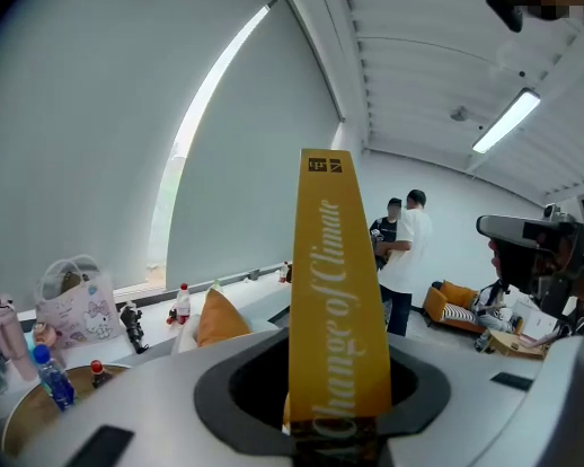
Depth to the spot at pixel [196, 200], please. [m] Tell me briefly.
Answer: 0.825 m.
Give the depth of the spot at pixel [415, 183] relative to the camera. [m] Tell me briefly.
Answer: I'd say 2.409 m.
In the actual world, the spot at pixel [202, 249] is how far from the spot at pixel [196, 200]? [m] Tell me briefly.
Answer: That's roughly 0.280 m.
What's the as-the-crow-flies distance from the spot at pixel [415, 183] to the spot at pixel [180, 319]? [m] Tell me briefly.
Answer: Just about 3.385 m.
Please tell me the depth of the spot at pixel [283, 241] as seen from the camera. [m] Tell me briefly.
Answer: 1.762 m, roughly.
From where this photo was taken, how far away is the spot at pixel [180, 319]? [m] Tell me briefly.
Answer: 0.675 m.
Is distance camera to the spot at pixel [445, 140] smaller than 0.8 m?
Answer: No
